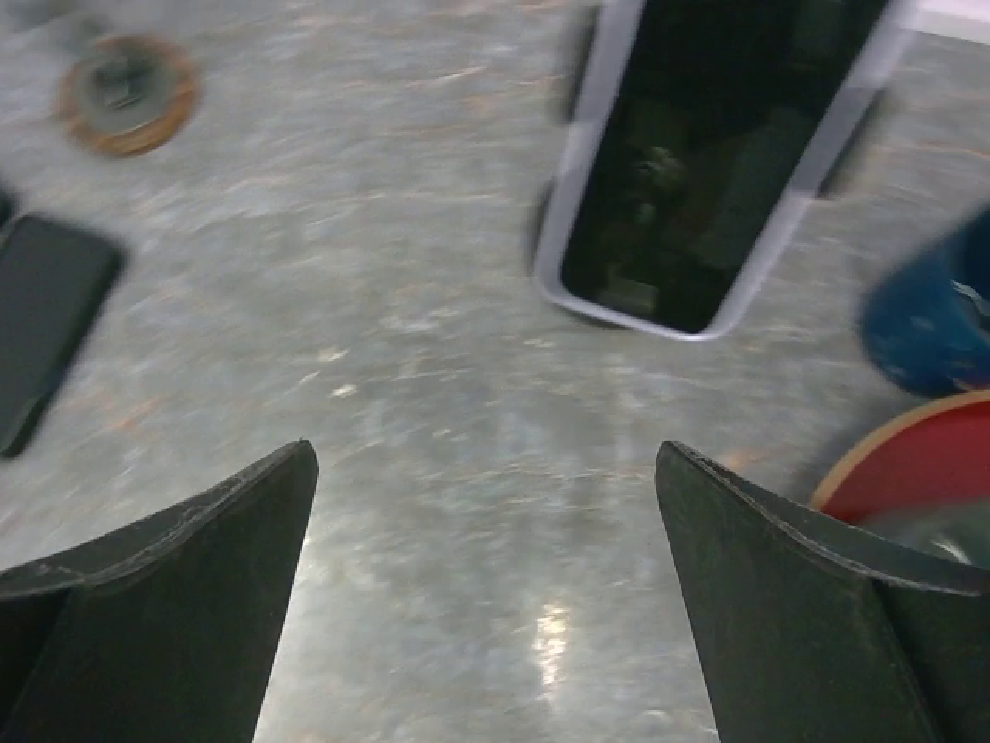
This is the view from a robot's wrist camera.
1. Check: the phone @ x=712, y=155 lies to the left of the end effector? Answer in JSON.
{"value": false}
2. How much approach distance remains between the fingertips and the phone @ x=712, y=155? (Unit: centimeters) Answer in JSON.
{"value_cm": 9.3}
